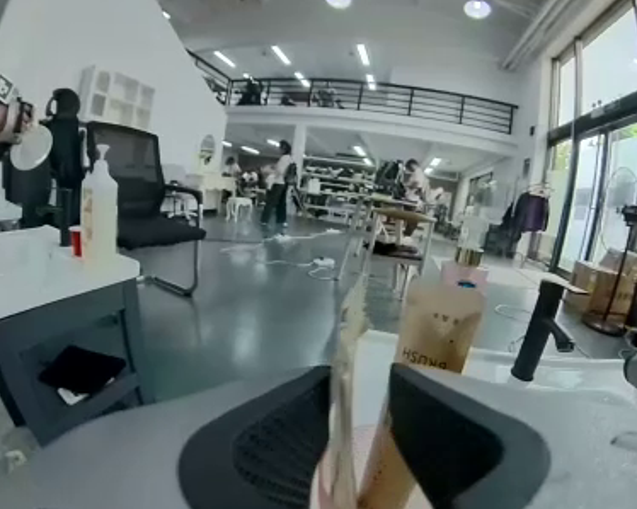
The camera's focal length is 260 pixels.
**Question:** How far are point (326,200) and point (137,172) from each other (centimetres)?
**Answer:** 490.7 cm

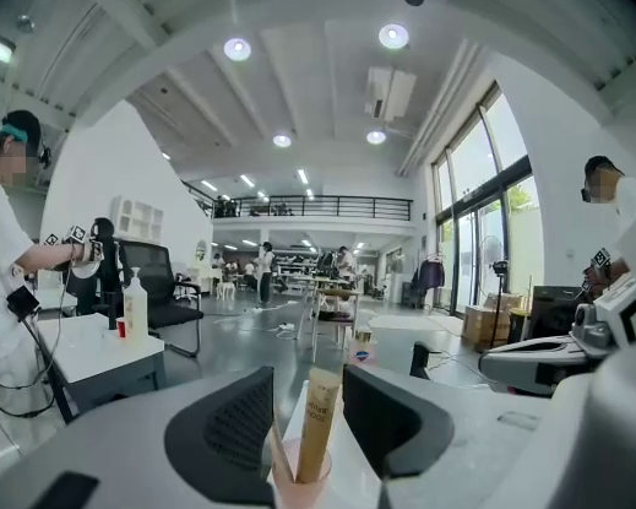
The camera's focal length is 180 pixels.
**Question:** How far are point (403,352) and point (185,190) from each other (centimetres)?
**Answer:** 513.8 cm

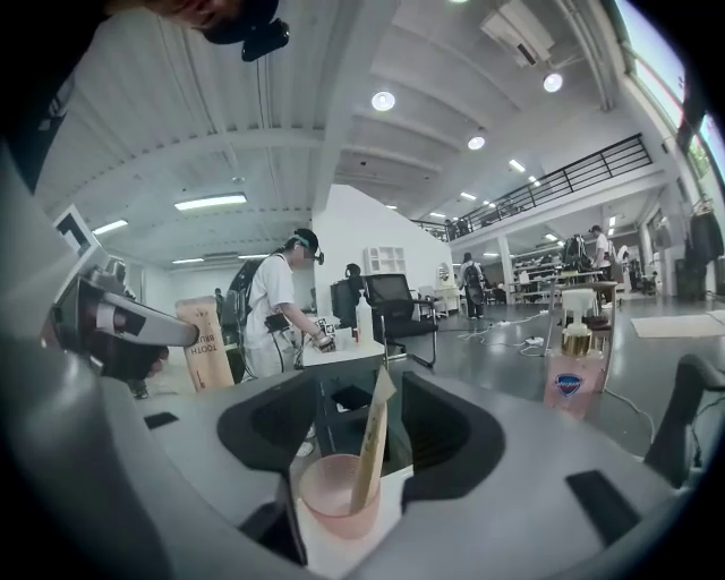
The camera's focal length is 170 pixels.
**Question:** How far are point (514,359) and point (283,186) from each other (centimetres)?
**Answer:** 378.9 cm

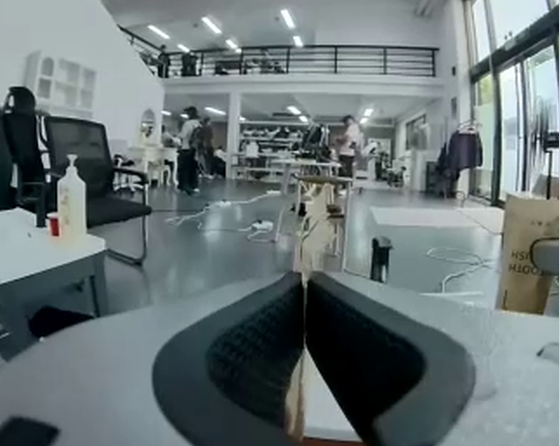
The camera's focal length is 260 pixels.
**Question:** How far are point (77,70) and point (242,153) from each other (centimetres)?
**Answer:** 376.0 cm

